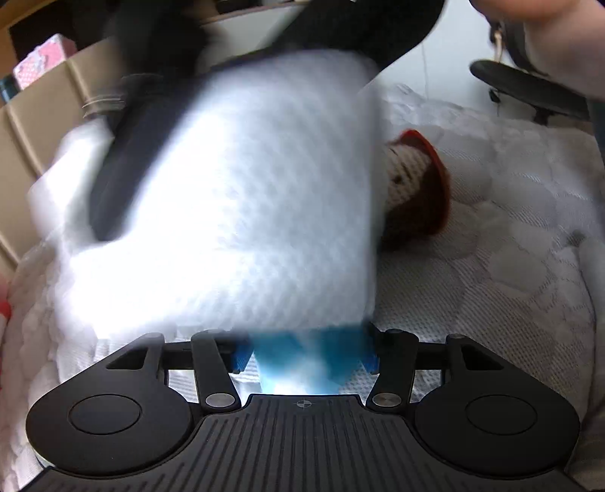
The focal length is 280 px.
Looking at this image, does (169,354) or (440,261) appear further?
(440,261)

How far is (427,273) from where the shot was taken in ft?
0.598

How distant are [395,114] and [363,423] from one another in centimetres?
41.7

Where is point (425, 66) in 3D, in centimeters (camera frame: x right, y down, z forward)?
(55.0, -82.8, 98.4)

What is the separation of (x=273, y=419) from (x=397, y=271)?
157 millimetres

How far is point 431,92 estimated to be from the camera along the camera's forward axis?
1.056 metres

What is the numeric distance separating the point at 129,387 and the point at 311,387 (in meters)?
0.078

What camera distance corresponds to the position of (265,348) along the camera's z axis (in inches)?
4.40

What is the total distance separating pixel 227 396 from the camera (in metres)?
0.063

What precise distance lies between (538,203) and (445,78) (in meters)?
1.125

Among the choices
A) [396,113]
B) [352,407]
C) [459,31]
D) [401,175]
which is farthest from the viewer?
[459,31]

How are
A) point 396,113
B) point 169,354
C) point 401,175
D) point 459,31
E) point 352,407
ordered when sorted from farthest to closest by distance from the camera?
point 459,31 → point 396,113 → point 401,175 → point 169,354 → point 352,407

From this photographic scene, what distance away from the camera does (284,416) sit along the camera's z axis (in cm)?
5.5

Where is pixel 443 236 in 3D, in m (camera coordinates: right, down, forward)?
(0.108, -0.011, 0.199)

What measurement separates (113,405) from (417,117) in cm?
43.0

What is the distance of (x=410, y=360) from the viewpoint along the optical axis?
0.079m

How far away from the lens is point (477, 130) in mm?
294

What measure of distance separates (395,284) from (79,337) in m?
0.312

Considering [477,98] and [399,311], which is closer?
[399,311]

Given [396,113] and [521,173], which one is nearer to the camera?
[521,173]

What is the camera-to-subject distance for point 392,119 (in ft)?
1.173

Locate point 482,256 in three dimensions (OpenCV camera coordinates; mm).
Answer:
(131, 4, 176)

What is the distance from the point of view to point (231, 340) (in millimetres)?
106
